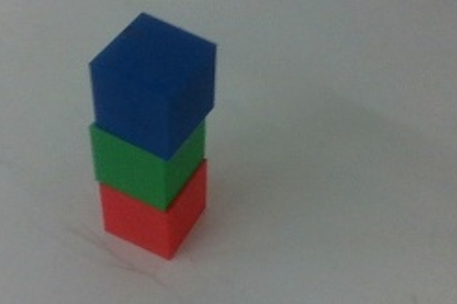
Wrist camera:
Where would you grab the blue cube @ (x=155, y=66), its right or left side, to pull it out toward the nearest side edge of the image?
left
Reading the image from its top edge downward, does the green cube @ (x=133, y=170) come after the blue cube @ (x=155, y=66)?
yes
